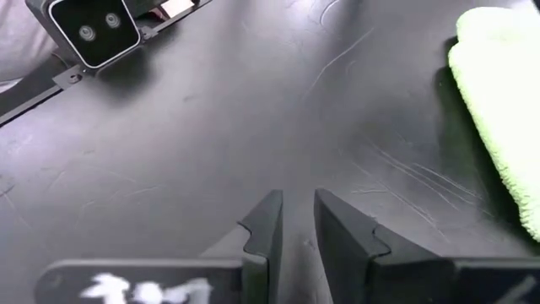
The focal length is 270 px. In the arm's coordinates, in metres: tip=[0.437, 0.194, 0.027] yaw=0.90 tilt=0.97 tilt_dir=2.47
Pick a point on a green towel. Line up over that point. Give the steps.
Green towel: pixel (494, 57)
Spot straight below the gripper: (293, 224)
Gap right in the picture ≈ 0.132 m
Gap up in the picture ≈ 0.101 m
Picture right, in the arm's axes = (cos(yaw), sin(yaw)) = (cos(0.90), sin(0.90)) = (0.622, 0.783)
Picture up, in the arm's axes = (-sin(yaw), cos(yaw)) = (-0.783, 0.622)
Move = gap right × picture right + gap up × picture up = 0.132 × (0.622, 0.783) + 0.101 × (-0.783, 0.622) = (0.003, 0.166) m
Goal = tip + move = (0.437, 0.194) + (0.003, 0.166) = (0.440, 0.360) m
Length of the move = √(0.003² + 0.166²) = 0.166 m
Lined up to begin with (within 0.02 m)? 0.166 ≥ 0.02, so no
